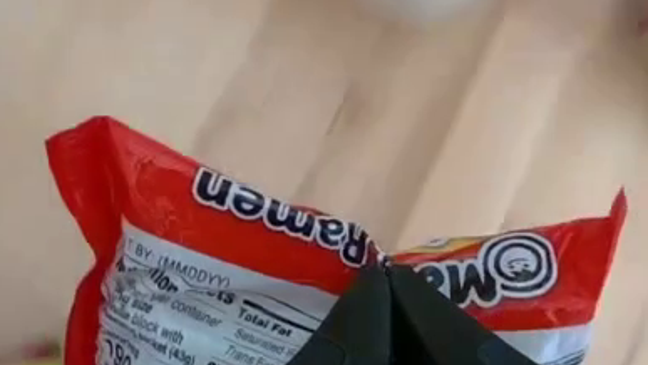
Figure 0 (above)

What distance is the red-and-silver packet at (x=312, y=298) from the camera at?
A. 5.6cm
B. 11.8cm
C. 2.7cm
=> B. 11.8cm
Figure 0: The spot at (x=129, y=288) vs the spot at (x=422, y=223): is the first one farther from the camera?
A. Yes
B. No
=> B. No
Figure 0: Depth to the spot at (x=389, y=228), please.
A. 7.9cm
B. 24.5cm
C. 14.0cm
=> B. 24.5cm
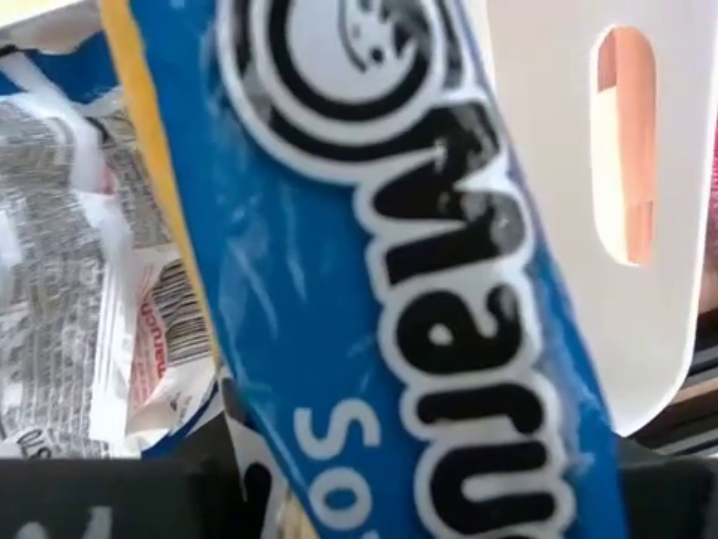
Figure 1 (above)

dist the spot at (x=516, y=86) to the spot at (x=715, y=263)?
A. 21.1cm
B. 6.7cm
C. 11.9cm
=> C. 11.9cm
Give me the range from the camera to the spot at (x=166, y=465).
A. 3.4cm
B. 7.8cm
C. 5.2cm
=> A. 3.4cm
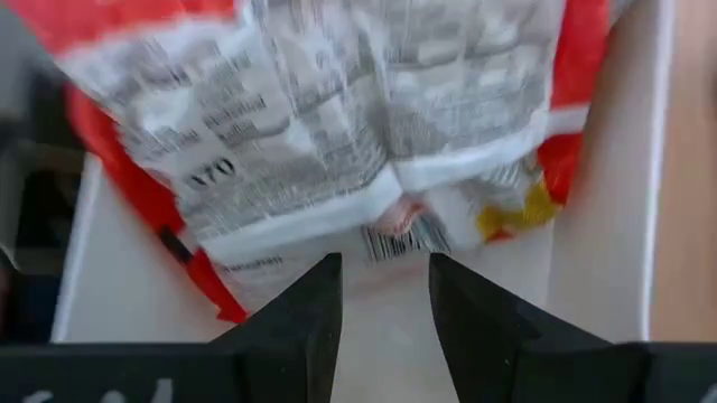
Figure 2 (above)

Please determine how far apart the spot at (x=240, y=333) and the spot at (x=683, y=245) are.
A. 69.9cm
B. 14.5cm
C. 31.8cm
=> B. 14.5cm
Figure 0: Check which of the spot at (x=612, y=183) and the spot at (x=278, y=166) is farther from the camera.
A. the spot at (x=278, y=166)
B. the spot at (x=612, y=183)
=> B. the spot at (x=612, y=183)
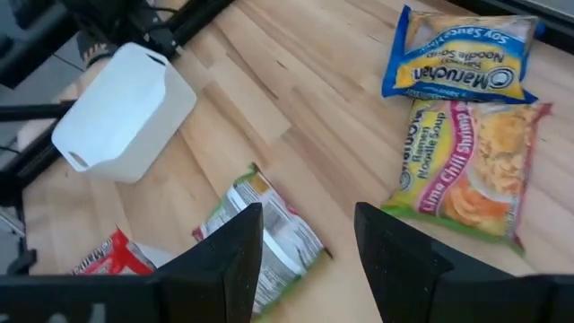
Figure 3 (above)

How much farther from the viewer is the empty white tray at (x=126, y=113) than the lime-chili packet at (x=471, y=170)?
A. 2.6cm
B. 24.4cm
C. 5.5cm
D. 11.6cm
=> B. 24.4cm
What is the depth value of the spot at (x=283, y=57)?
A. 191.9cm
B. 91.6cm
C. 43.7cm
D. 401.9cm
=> C. 43.7cm
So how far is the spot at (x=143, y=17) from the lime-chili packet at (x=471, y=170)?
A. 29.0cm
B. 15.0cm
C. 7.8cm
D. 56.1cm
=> D. 56.1cm
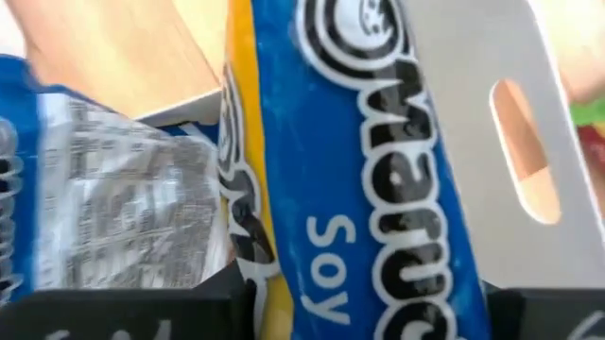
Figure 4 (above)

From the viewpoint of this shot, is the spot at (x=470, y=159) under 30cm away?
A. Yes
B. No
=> A. Yes
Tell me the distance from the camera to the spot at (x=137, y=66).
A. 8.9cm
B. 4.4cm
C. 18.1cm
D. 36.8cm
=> C. 18.1cm
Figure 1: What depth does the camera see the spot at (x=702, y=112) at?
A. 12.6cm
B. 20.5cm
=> A. 12.6cm
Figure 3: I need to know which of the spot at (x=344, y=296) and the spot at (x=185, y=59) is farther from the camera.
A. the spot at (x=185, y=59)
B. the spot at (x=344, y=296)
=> A. the spot at (x=185, y=59)
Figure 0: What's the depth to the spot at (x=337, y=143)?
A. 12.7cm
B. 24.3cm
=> B. 24.3cm
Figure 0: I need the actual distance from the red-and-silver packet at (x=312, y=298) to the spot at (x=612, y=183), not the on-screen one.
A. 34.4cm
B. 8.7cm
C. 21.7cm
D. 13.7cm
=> C. 21.7cm
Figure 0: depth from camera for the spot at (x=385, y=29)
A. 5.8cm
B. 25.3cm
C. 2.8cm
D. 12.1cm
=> B. 25.3cm
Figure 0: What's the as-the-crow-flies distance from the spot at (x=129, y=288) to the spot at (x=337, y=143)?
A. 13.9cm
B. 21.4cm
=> A. 13.9cm
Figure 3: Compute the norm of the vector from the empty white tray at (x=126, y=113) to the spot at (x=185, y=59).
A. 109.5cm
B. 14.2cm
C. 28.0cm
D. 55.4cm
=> B. 14.2cm
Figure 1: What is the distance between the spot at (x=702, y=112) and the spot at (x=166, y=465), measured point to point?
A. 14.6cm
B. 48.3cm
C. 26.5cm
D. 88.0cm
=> A. 14.6cm
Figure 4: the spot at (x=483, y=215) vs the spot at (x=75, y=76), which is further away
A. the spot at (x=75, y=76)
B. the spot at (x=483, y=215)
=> A. the spot at (x=75, y=76)
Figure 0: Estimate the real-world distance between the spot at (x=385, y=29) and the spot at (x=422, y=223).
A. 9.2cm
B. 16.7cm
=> A. 9.2cm
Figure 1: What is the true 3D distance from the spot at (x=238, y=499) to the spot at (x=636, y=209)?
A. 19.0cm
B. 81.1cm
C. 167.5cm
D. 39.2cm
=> A. 19.0cm
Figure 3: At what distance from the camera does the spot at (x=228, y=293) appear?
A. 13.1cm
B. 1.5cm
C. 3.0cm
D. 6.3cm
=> D. 6.3cm
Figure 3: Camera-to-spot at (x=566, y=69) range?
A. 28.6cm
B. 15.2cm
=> A. 28.6cm
